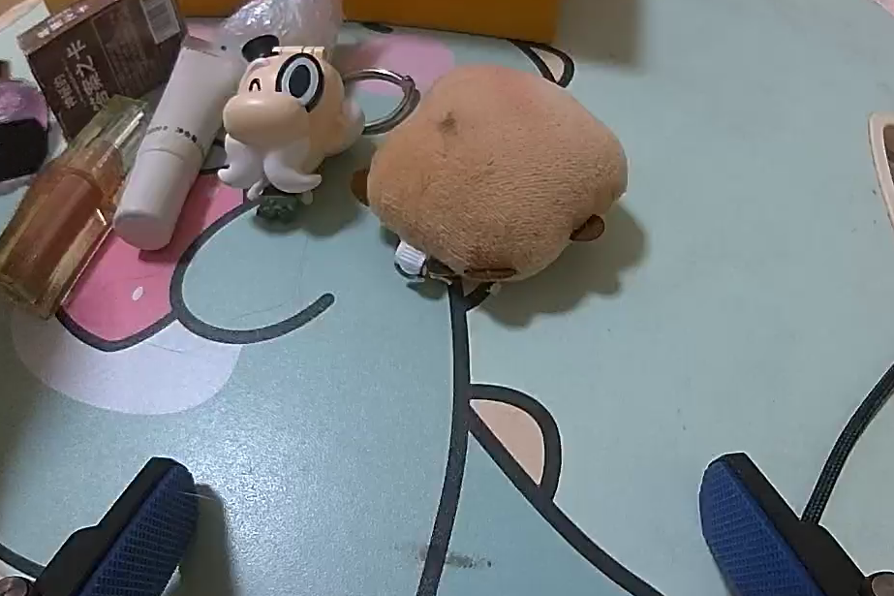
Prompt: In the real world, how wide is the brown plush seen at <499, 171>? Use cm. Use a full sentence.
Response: In reality, the brown plush seen at <499, 171> is 4.4 centimetres wide.

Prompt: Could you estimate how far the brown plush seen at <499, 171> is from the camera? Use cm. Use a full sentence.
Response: Measured from the camera, the brown plush seen at <499, 171> is 12.0 centimetres away.

